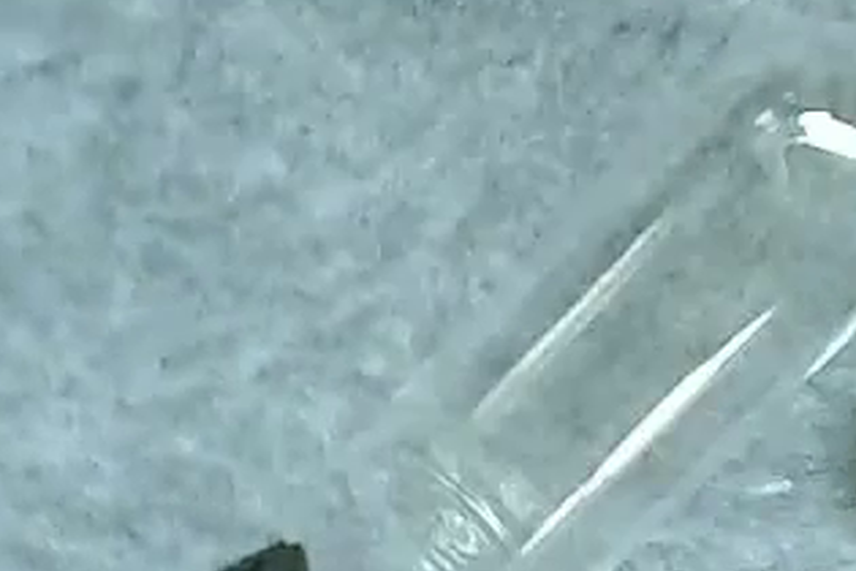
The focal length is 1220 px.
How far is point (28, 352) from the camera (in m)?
0.207
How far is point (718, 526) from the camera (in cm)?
21.0
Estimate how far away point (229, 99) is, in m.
0.191
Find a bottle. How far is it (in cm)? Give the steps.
Location: (547, 441)
Edge pixels: (636, 202), (804, 379)
Apparent size = sqrt((804 - 636)^2 + (379 - 202)^2) = 244 px
Physical size ≈ 4.1 cm
Depth = focal length * physical size / apparent size = 1220 * 4.1 / 244 = 20.5 cm
